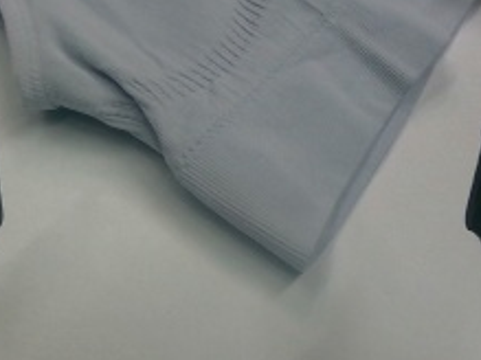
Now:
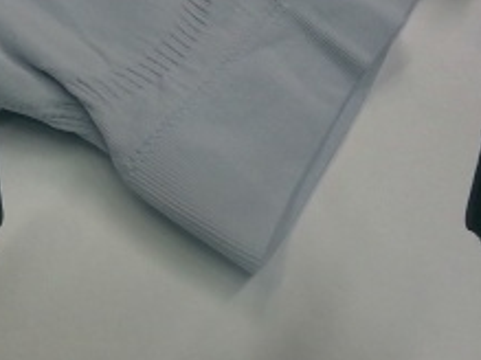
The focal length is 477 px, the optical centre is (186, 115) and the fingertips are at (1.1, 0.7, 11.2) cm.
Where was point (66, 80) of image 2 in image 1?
[123, 80]
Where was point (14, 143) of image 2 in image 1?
[68, 139]
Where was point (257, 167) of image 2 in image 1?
[304, 171]
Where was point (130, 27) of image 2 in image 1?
[183, 36]
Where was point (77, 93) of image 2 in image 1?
[134, 93]
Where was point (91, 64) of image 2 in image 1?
[145, 68]
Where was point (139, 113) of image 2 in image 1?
[191, 113]
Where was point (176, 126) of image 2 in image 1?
[227, 127]
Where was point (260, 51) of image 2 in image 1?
[307, 63]
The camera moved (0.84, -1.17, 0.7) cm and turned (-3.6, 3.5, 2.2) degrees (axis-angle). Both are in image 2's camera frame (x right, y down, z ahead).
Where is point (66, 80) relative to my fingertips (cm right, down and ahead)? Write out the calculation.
Match in image 1: (123, 80)
Lens distortion: small
Without the rotation = (123, 80) rotated by (3.6, -3.5, -2.2) degrees = (91, 52)
Disparity in y = 52 − 80 = -28 px
Pixels from centre = 52 − 115 = -63 px
Depth = (focal length × move down − pixels from centre × move ahead) ÷ disparity = (477 × (-1.17) − (-63) × 0.7) ÷ (-28) = (-558.09 − (-44.1)) ÷ (-28) = -513.99 ÷ (-28) = 18.4 cm
Right of the camera = (x − centre x) × depth ÷ focal length = (66 − 186) × 18.4 ÷ 477 = -4.6 cm
Down from the camera = (y − centre y) × depth ÷ focal length = (80 − 115) × 18.4 ÷ 477 = -1.4 cm
Offset = (right, down, depth) − fingertips = (-4.6, -1.4, 18.4) − (1.1, 0.7, 11.2) = (-5.7, -2.1, 7.2) cm
Would the fingertips close on that exact spot? no
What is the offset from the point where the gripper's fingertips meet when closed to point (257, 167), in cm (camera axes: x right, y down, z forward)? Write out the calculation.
Match in image 1: (304, 171)
Lens distortion: small
Without the rotation = (304, 171) rotated by (3.6, -3.5, -2.2) degrees = (274, 136)
Disparity in y = 136 − 167 = -31 px
Pixels from centre = 136 − 115 = 21 px
Depth = (focal length × move down − pixels from centre × move ahead) ÷ disparity = (477 × (-1.17) − 21 × 0.7) ÷ (-31) = (-558.09 − 14.7) ÷ (-31) = -572.79 ÷ (-31) = 18.5 cm
Right of the camera = (x − centre x) × depth ÷ focal length = (257 − 186) × 18.5 ÷ 477 = 2.8 cm
Down from the camera = (y − centre y) × depth ÷ focal length = (167 − 115) × 18.5 ÷ 477 = 2.0 cm
Offset = (right, down, depth) − fingertips = (2.8, 2.0, 18.5) − (1.1, 0.7, 11.2) = (1.7, 1.3, 7.3) cm
Would the fingertips close on that exact spot? no
